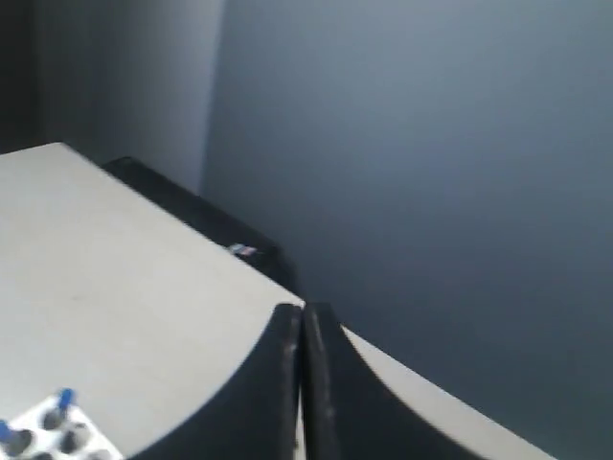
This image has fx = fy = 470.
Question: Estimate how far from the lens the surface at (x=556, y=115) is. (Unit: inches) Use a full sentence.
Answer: Looking through the camera, the surface at (x=556, y=115) is about 25.0 inches away.

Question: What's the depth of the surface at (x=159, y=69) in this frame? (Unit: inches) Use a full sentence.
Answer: Seen from the camera, the surface at (x=159, y=69) lies at a depth of 48.1 inches.

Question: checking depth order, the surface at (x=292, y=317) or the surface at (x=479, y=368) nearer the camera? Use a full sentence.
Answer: From the camera's viewpoint, the closer of the surface at (x=292, y=317) and the surface at (x=479, y=368) is the surface at (x=292, y=317).

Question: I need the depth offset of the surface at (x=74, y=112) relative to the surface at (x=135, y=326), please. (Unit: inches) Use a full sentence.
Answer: How much farther the surface at (x=74, y=112) is than the surface at (x=135, y=326) from the camera: 43.0 inches.

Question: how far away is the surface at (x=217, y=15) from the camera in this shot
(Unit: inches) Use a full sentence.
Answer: From the lens, the surface at (x=217, y=15) is about 39.8 inches away.

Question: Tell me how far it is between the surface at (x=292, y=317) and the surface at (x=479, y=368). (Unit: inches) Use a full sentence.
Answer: As the crow flies, the surface at (x=292, y=317) to the surface at (x=479, y=368) is 32.5 inches.

